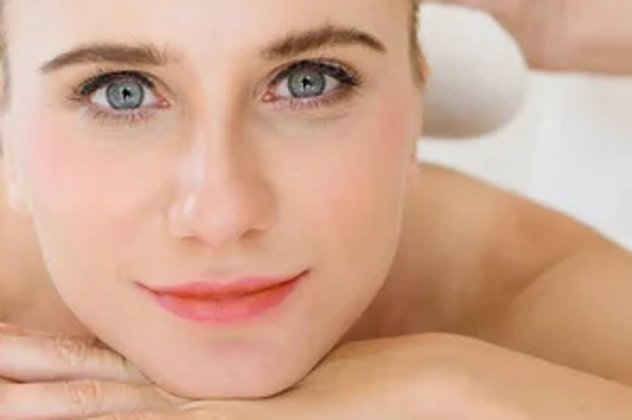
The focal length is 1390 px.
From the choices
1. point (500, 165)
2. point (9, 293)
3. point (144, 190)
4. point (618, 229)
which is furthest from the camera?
point (500, 165)

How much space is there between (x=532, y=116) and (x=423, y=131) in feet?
3.81

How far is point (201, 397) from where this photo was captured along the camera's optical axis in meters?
0.89

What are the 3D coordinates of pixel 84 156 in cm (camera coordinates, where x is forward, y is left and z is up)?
(88, 15, 3)

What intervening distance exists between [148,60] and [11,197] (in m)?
0.26

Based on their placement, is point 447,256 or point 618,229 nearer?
point 447,256

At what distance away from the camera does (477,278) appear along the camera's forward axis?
127 cm

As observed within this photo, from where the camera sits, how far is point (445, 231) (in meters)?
1.29

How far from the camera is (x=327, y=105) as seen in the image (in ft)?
2.95

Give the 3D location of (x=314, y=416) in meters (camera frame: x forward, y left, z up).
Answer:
(0.86, 0.00, -0.13)

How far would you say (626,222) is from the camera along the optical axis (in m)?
1.59

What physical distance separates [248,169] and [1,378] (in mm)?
223

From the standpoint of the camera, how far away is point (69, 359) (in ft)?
2.99

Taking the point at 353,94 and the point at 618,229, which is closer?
the point at 353,94

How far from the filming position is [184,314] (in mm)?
870

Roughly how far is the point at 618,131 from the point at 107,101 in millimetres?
915

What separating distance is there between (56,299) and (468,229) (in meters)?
0.38

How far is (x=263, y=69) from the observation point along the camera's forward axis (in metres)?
0.86

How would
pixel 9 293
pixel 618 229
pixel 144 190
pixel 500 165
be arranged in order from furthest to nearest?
pixel 500 165
pixel 618 229
pixel 9 293
pixel 144 190

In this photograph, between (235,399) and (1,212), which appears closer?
(235,399)

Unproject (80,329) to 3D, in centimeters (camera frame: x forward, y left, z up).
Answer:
(125, 21, -11)

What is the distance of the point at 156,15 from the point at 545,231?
1.76ft

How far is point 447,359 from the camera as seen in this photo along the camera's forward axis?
2.95 feet
